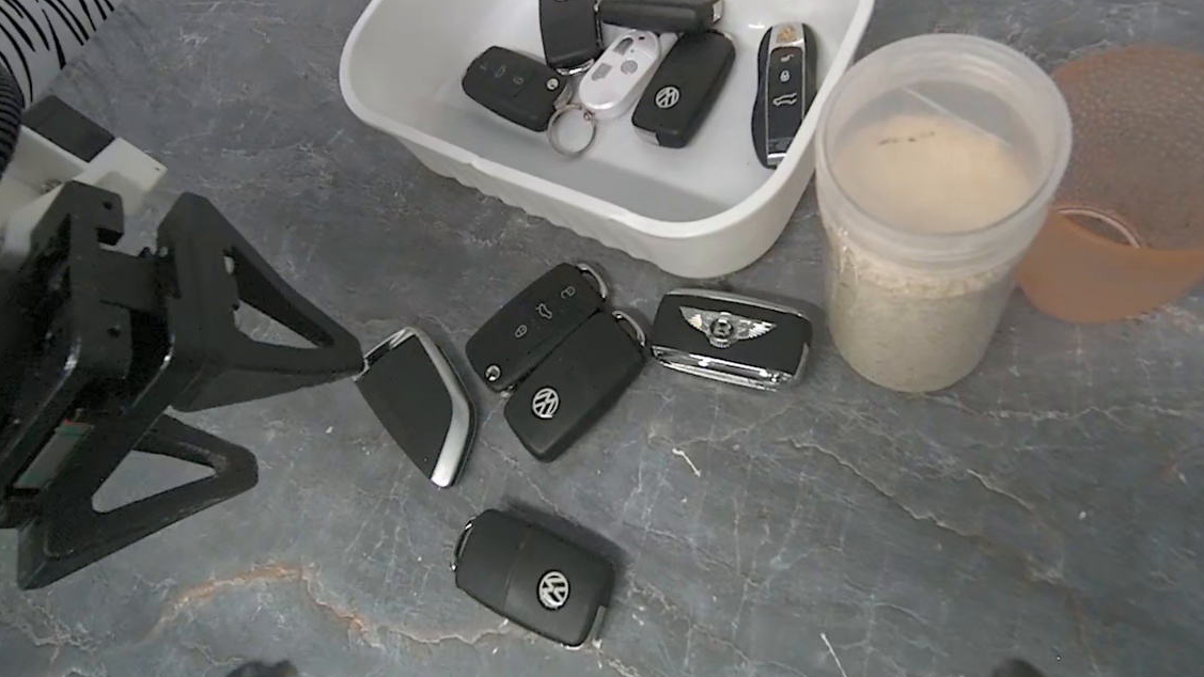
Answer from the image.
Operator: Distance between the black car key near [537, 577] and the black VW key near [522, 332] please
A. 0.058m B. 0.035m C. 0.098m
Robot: C. 0.098m
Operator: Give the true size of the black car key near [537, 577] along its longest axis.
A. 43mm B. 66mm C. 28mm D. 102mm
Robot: B. 66mm
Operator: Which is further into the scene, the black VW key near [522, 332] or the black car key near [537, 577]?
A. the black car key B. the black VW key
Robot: B. the black VW key
